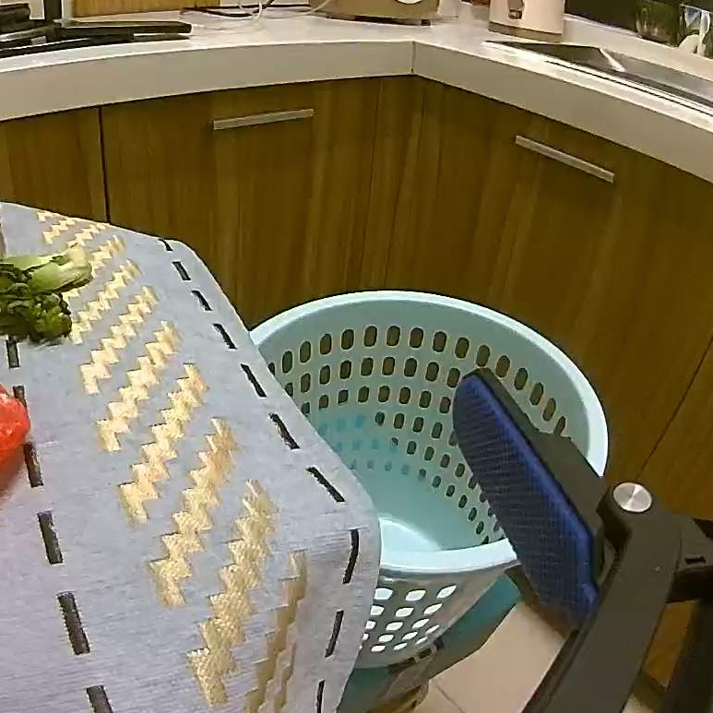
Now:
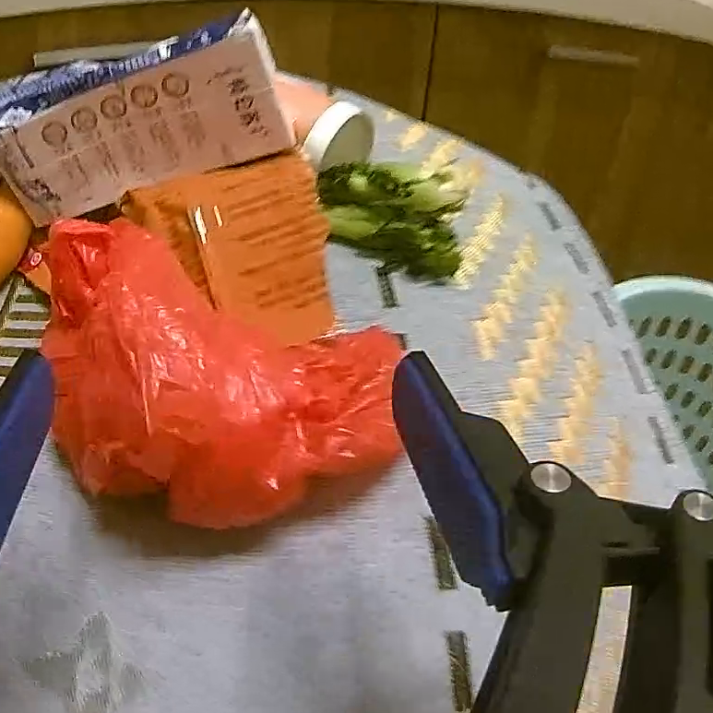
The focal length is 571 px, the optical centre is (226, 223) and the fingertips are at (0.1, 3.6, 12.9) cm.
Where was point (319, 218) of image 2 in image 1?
out of view
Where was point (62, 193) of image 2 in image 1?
out of view
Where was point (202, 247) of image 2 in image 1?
out of view
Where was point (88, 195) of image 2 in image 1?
out of view
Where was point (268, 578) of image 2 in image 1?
out of view
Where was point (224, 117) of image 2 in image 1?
out of view
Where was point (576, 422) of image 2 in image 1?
[170, 428]
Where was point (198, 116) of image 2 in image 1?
out of view
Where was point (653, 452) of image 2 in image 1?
[269, 442]
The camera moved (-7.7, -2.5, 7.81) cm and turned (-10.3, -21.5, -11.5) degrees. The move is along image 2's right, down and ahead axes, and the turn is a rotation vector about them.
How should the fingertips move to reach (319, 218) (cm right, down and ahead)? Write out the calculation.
Same point in image 1: out of view, so can't triangulate
Depth by eye: about 21.2 cm
Right of the camera = (x - centre x) * depth / focal length = (319 - 226) * 21.2 / 571 = 3.5 cm
Down from the camera = (y - centre y) * depth / focal length = (218 - 223) * 21.2 / 571 = -0.2 cm
From the fingertips = (right, down, depth) - fingertips = (3.5, -0.2, 21.2) - (0.1, 3.6, 12.9) = (3.4, -3.8, 8.3) cm
Between the fingers? no
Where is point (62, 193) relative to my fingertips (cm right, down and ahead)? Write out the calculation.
Same point in image 1: out of view, so can't triangulate
Depth by eye: about 25.4 cm
Right of the camera: about -7.6 cm
Down from the camera: about -1.4 cm
From the fingertips = (right, down, depth) - fingertips = (-7.6, -1.4, 25.4) - (0.1, 3.6, 12.9) = (-7.7, -5.0, 12.5) cm
Between the fingers? no
